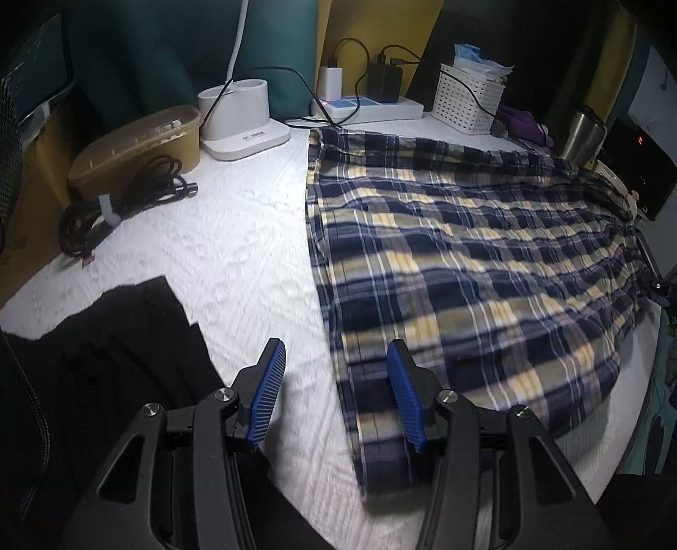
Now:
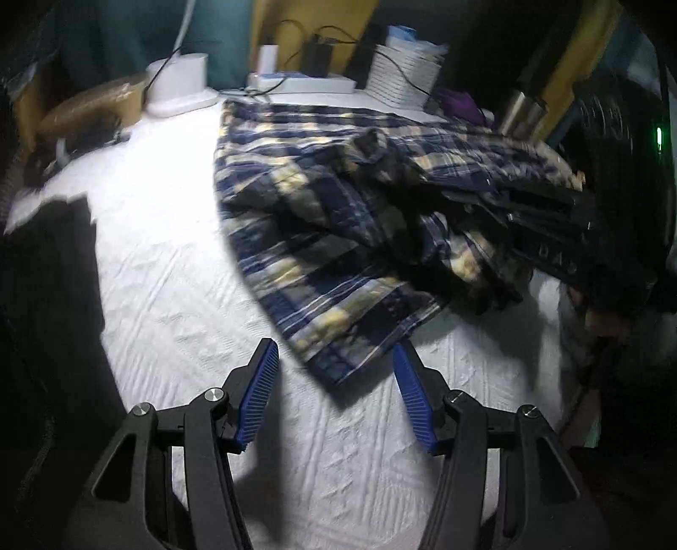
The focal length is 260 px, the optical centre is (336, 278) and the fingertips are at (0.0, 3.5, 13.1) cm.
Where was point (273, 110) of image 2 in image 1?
[366, 146]
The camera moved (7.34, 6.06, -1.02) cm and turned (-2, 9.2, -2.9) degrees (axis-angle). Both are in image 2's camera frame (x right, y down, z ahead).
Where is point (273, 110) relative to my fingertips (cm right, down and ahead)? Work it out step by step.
Same point in image 1: (366, 146)
Lens distortion: too large to triangulate
Depth by eye ≈ 23.3 cm
Right of the camera ≈ -6.8 cm
Down from the camera ≈ -18.3 cm
From the fingertips = (right, down, depth) − fingertips = (-6.8, -18.3, 23.3) − (0.0, 3.5, 13.1) = (-6.8, -21.8, 10.2) cm
Between the fingers? no
